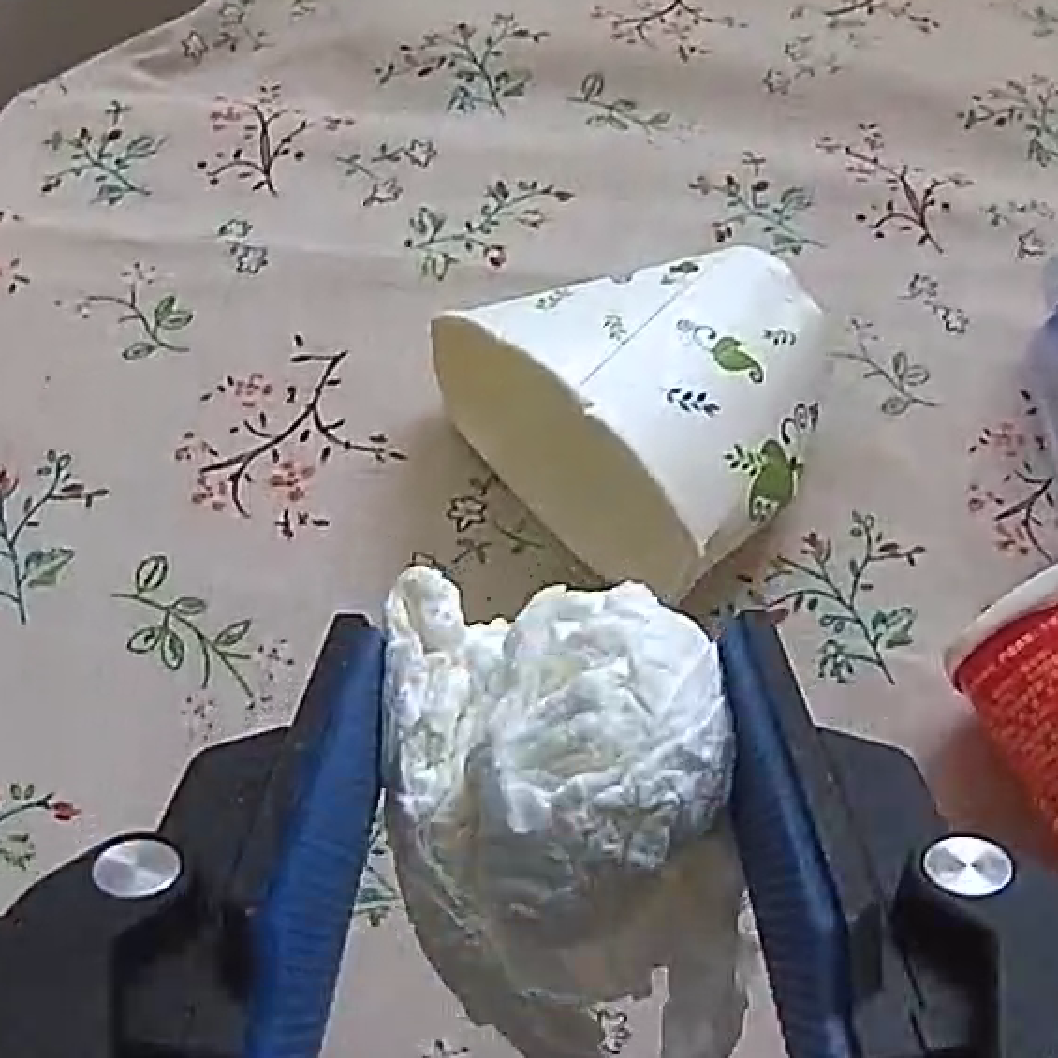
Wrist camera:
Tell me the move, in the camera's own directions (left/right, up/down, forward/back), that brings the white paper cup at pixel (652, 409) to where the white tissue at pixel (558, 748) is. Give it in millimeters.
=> left 21 / down 27 / back 145
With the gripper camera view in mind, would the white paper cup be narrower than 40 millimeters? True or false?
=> False.
